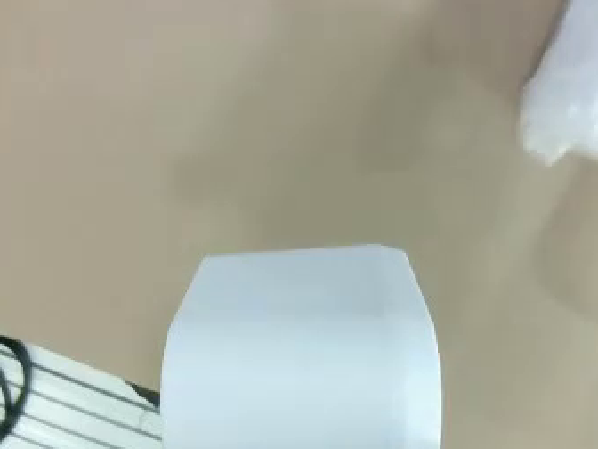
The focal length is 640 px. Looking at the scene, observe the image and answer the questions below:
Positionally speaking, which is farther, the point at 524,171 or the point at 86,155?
the point at 524,171

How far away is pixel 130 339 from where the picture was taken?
423 mm

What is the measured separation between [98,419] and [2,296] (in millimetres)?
240

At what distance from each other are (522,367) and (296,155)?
0.237 m

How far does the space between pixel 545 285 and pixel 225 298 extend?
1.262 feet

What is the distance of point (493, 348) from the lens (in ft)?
1.489

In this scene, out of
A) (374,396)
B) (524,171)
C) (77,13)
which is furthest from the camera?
(524,171)

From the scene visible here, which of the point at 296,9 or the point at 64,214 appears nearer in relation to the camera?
the point at 296,9

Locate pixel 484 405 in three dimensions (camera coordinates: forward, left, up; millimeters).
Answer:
(471, -143, -137)

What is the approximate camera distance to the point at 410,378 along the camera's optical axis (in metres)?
0.090

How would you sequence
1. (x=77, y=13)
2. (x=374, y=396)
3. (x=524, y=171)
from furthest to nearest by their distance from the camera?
1. (x=524, y=171)
2. (x=77, y=13)
3. (x=374, y=396)

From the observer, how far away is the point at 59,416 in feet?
1.935

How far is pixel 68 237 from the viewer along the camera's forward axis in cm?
39.5

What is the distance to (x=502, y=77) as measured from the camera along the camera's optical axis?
0.388 meters

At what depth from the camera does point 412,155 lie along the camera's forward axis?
400 mm

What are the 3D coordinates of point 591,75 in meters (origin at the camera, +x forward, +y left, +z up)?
(0.324, -0.159, 0.083)

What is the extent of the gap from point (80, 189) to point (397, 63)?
20.6cm

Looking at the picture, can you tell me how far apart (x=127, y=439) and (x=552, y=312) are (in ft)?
1.372

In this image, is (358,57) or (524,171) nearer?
(358,57)

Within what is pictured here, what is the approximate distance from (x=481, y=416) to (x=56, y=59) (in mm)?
393

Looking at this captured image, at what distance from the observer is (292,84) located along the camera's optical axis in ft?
1.238

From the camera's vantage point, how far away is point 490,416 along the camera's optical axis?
47.5 centimetres

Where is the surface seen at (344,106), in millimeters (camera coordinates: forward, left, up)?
(384, -27, 71)
